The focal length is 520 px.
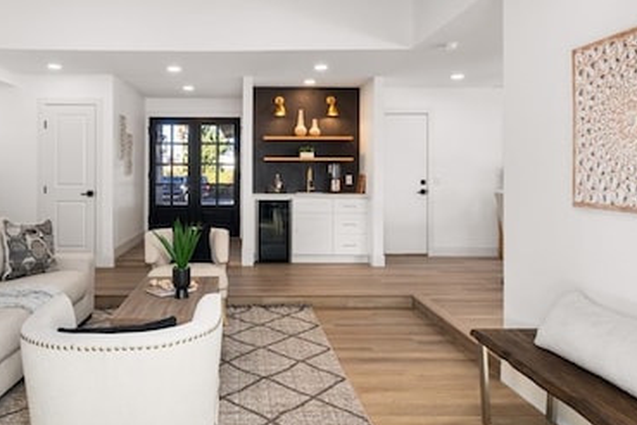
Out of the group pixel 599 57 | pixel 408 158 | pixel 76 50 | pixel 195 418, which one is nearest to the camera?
pixel 195 418

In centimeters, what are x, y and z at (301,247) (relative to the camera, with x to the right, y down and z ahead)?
(-26, 44, 670)

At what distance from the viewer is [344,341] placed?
4.22 m

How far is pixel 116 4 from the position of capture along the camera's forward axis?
4467 mm

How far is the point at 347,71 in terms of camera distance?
594 centimetres

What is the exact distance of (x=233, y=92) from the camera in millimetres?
7624

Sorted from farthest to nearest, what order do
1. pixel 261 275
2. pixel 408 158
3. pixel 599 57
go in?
pixel 408 158
pixel 261 275
pixel 599 57

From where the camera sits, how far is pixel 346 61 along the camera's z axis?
5.38 m

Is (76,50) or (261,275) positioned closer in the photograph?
(76,50)

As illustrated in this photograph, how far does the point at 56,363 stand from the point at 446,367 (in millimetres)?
2824

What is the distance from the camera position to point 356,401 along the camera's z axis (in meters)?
3.17

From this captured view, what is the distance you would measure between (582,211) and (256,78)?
4.33 m

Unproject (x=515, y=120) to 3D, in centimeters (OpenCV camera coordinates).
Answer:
(119, -58, 338)

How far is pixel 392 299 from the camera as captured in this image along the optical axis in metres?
5.19

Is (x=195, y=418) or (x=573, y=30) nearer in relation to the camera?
(x=195, y=418)

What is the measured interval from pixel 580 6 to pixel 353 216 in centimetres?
420

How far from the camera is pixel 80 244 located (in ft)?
20.4

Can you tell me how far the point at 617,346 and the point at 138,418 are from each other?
1.91 meters

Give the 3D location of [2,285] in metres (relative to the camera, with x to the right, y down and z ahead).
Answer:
(-2.25, 0.53, 3.45)

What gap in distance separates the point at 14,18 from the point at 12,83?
1560 mm

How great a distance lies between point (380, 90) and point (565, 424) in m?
4.30

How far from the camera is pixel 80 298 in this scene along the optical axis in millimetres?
3989
